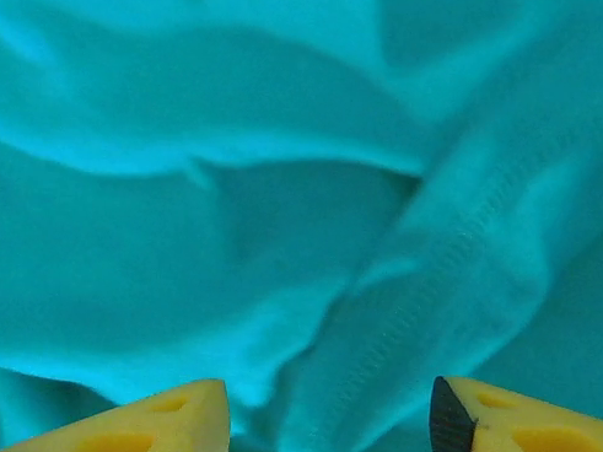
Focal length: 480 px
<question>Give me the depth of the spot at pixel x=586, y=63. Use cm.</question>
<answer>10.2 centimeters.</answer>
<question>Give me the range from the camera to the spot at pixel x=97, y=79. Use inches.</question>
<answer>5.1 inches.</answer>
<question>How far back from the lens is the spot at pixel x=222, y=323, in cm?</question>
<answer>12.8 centimeters.</answer>
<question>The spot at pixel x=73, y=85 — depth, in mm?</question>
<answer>132 millimeters.</answer>
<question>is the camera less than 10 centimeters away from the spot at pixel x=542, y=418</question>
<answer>Yes.</answer>
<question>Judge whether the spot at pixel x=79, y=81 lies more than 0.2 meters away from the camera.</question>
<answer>No.</answer>
